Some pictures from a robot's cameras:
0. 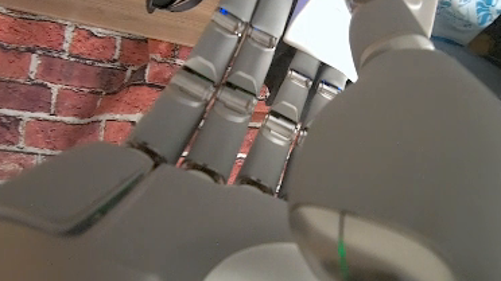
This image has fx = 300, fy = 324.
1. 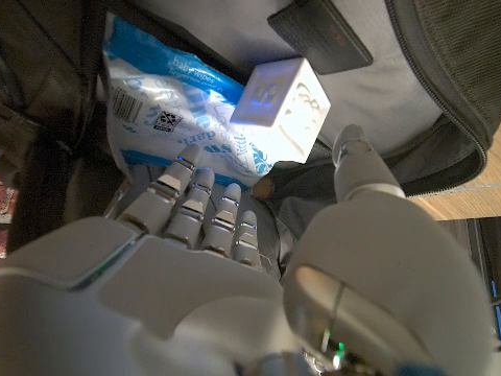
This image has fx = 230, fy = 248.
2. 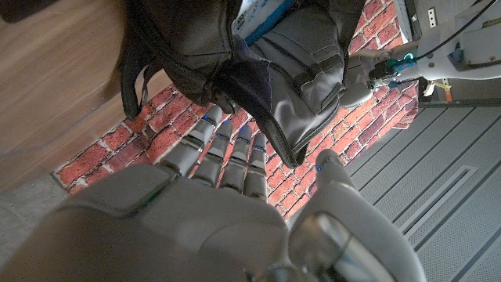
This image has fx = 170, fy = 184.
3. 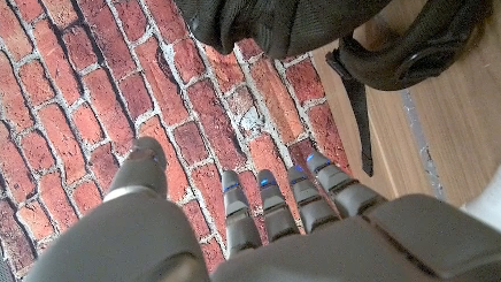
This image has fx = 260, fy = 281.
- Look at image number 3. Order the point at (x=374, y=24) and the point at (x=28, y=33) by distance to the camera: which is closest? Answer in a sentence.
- When the point at (x=374, y=24) and the point at (x=28, y=33) are compared by distance to the camera, the closer is the point at (x=374, y=24).
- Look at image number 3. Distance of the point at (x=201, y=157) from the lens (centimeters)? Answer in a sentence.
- The distance between the lens and the point at (x=201, y=157) is 55.7 cm.
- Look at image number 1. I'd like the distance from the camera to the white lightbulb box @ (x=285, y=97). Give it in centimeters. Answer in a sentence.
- The depth at the white lightbulb box @ (x=285, y=97) is 16.4 cm.
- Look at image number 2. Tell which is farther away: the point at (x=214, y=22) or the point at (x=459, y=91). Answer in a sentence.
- Ranking the point at (x=214, y=22) and the point at (x=459, y=91) by depth, the farther comes out as the point at (x=459, y=91).
